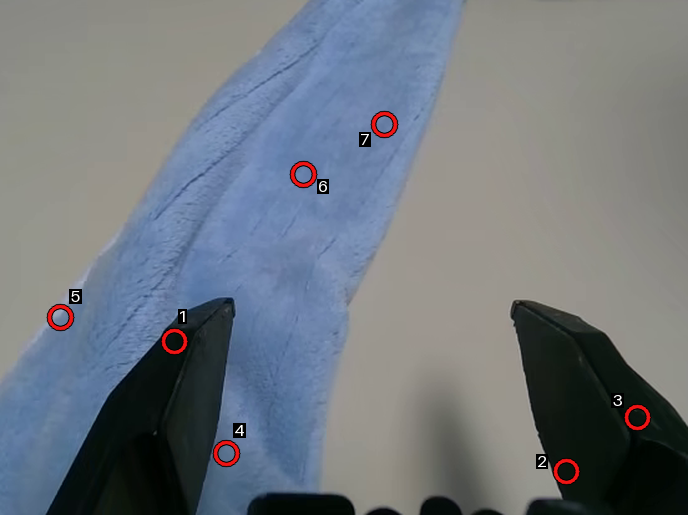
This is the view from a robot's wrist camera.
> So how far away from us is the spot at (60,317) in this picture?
about 17 cm
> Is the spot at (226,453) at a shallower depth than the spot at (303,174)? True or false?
true
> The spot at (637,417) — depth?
about 8 cm
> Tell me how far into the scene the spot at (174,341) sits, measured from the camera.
about 9 cm
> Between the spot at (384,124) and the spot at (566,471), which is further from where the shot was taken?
the spot at (384,124)
